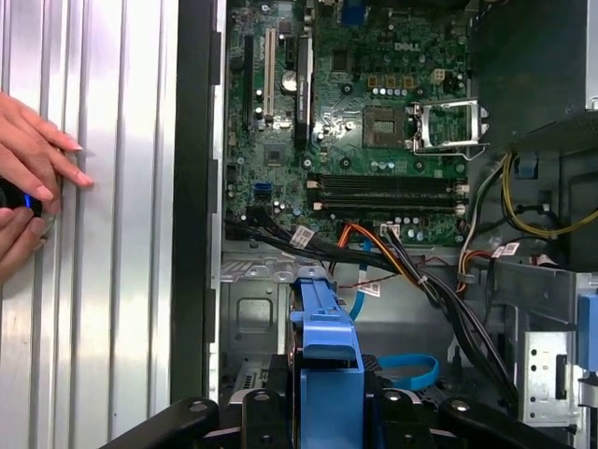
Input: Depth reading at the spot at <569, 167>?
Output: about 38.3 centimeters
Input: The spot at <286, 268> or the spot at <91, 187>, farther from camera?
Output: the spot at <91, 187>
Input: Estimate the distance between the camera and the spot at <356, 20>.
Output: about 37.1 centimeters
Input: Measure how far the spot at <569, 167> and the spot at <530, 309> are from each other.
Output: about 19.5 centimeters
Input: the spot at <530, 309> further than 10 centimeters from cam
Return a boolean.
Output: true
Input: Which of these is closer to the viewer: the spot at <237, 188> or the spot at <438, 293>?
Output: the spot at <438, 293>
